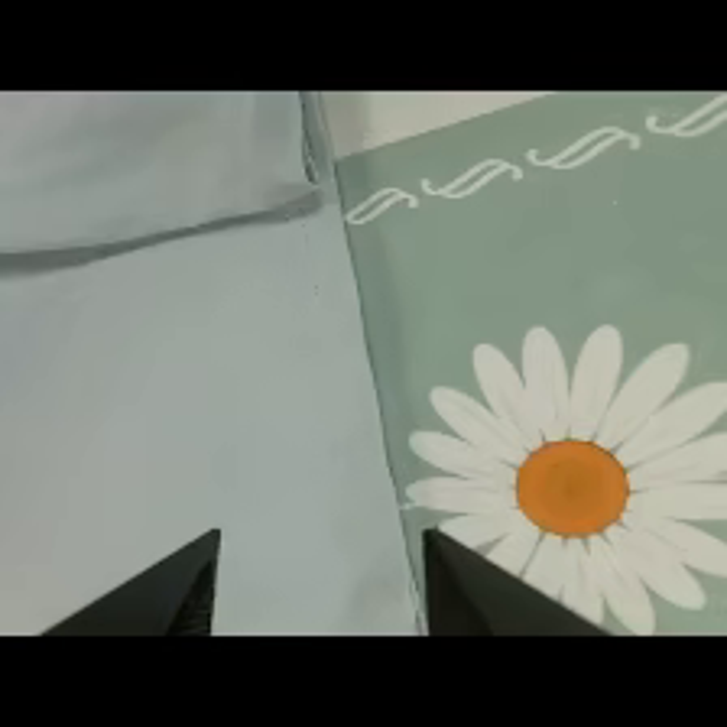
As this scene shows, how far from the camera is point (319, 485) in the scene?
0.994 ft

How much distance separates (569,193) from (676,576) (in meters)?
0.137

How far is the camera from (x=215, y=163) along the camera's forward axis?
28.1 centimetres

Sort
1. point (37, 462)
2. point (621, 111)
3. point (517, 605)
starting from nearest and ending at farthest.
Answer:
point (517, 605) < point (621, 111) < point (37, 462)

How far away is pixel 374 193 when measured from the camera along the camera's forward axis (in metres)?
0.260

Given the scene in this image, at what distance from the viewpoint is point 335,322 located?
0.279m

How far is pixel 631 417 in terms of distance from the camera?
0.820 ft

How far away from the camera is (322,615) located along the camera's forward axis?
31.9 centimetres

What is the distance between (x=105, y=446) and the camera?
0.341 metres

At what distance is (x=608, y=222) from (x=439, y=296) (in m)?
0.059

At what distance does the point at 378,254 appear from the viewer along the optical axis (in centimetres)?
26.6

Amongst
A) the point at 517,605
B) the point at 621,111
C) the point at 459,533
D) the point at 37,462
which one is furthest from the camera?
the point at 37,462

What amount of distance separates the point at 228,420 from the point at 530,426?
122 mm

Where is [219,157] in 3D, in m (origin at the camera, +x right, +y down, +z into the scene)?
(-0.036, -0.093, 0.280)

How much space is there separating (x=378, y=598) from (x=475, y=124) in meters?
0.183

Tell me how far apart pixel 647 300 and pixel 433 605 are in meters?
0.126

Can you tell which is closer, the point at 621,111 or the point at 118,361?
the point at 621,111

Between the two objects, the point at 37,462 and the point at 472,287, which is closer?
the point at 472,287

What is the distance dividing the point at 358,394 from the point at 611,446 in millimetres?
91

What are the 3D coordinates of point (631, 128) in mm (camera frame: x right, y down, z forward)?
(96, -84, 227)

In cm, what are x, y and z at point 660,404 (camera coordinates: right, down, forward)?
(11.3, 0.0, 24.6)

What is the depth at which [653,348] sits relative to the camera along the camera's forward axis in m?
0.242

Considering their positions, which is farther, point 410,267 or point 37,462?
point 37,462
